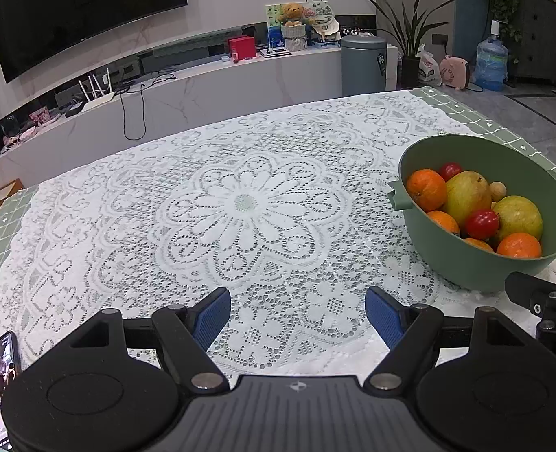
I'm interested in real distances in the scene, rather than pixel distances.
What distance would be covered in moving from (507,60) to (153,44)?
252.6 cm

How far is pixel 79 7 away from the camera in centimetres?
103.9

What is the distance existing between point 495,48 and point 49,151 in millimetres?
3103

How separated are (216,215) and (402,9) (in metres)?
2.073

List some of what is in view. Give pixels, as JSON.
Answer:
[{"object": "lace cloth", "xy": [247, 209]}]

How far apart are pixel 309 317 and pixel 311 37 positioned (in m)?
1.805

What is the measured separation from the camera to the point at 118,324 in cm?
8.1

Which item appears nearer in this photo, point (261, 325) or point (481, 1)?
point (261, 325)

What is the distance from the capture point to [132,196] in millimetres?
434

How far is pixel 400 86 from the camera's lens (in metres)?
1.760

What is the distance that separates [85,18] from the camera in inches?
43.26

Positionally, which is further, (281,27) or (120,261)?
(281,27)

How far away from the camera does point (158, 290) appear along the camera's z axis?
298mm

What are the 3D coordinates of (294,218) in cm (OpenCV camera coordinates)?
(1.9, -0.9, 35.4)

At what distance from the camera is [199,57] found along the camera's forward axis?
159.2 centimetres

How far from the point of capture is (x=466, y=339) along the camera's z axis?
81mm

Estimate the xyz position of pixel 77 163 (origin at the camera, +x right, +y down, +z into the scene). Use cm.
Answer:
(-116.9, -35.4, 145.6)

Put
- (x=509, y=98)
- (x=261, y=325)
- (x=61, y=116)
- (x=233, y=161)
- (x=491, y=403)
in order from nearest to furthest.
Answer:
(x=491, y=403), (x=261, y=325), (x=233, y=161), (x=61, y=116), (x=509, y=98)
